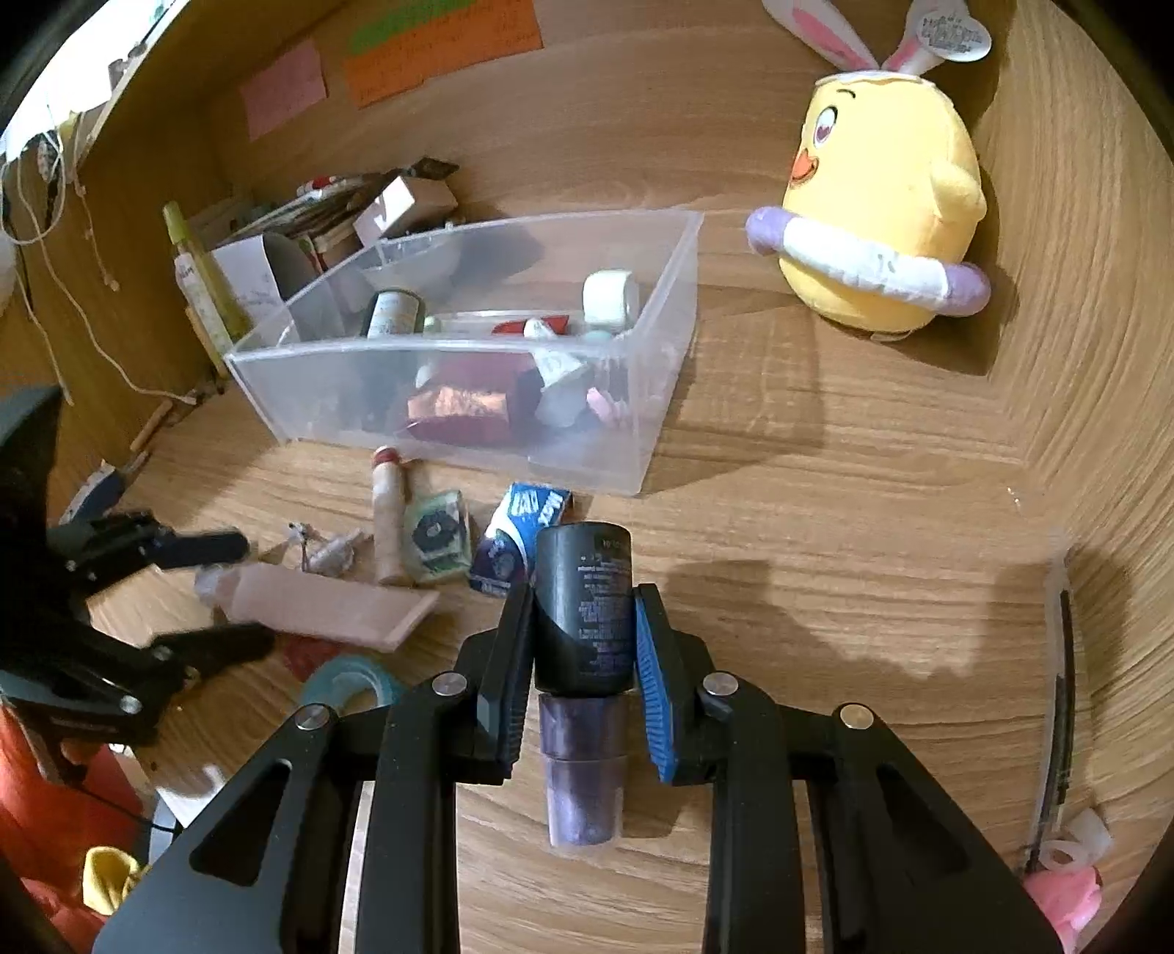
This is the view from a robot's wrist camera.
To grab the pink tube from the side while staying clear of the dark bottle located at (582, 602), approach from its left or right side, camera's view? Left
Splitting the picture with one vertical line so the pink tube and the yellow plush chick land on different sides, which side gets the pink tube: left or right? Left
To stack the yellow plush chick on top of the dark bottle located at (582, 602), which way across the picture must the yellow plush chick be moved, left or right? Left
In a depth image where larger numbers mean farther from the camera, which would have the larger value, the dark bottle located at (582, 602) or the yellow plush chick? The yellow plush chick
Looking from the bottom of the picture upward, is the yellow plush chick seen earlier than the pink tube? No
